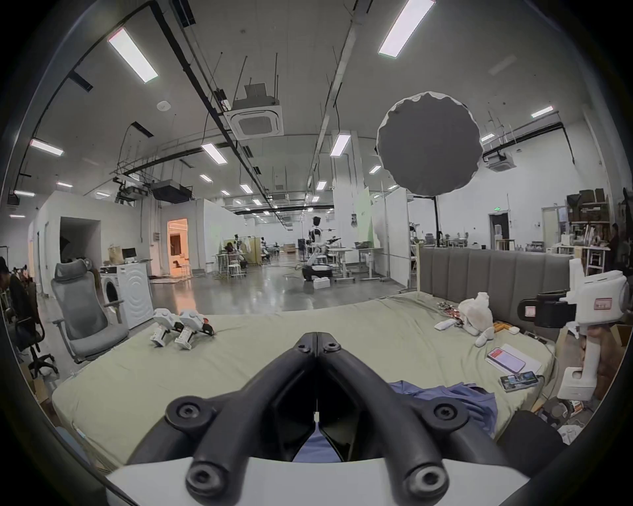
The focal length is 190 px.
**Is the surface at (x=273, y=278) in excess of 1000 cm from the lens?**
no

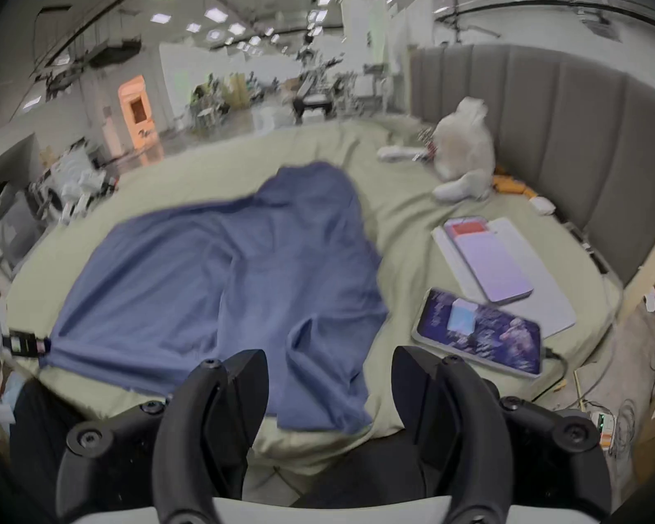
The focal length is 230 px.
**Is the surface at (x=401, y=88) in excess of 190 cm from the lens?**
yes

